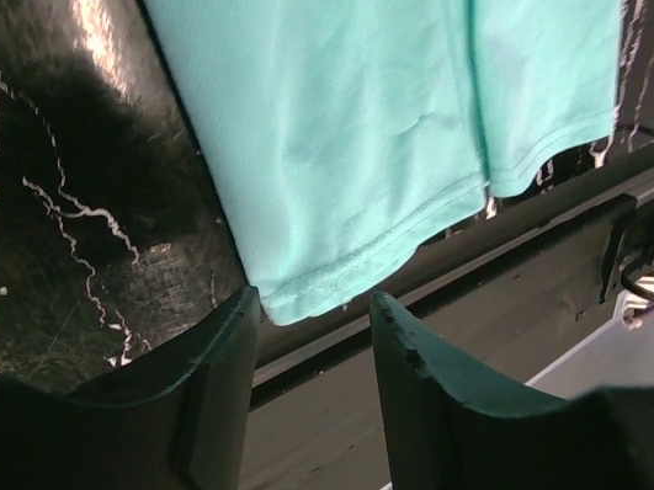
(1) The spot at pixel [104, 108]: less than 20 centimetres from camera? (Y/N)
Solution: Y
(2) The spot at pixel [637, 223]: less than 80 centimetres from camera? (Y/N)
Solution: Y
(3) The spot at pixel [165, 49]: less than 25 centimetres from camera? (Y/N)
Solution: Y
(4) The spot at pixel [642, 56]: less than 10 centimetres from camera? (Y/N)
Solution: N
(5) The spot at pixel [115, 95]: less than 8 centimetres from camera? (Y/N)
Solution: N
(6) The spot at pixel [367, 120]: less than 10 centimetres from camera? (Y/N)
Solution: N
